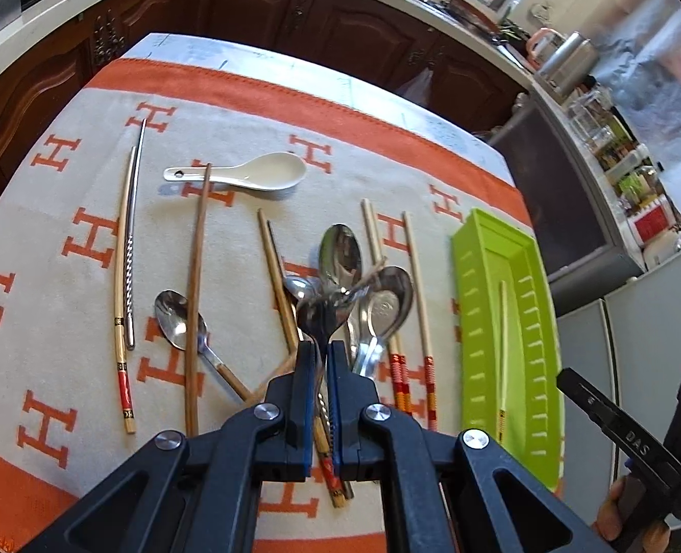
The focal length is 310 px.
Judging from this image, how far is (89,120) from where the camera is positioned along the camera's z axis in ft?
0.714

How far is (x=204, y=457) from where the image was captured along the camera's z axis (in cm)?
6.3

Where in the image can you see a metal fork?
(316, 319)

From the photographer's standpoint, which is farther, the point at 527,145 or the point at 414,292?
the point at 527,145

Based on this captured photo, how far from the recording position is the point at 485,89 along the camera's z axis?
834 mm

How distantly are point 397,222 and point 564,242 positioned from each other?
629 millimetres

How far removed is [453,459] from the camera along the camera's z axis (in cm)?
6.7

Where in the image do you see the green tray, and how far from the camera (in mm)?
(479,283), 279 mm

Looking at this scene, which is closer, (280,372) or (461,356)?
(280,372)

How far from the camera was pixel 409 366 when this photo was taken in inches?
9.99

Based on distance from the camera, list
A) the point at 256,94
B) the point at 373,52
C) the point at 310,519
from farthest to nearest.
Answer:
the point at 373,52
the point at 256,94
the point at 310,519

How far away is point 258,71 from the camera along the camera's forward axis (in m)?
0.349

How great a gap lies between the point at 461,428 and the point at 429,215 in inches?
8.93

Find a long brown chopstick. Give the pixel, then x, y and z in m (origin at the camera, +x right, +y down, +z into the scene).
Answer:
(195, 283), at (-0.102, 0.005, 0.204)

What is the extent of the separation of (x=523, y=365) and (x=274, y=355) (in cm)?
28.1

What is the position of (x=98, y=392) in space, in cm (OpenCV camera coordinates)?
(-15.6, 7.8, 15.0)

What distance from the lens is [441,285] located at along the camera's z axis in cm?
30.5

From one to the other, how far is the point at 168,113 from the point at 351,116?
22.6 cm

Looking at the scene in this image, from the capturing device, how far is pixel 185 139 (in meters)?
0.255

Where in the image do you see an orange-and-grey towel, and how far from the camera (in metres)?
(60,243), 0.171 metres

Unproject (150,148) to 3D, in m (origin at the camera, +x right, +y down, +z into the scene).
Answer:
(-0.175, -0.120, 0.236)

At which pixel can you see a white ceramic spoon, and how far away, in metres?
[260, 172], 0.263 metres
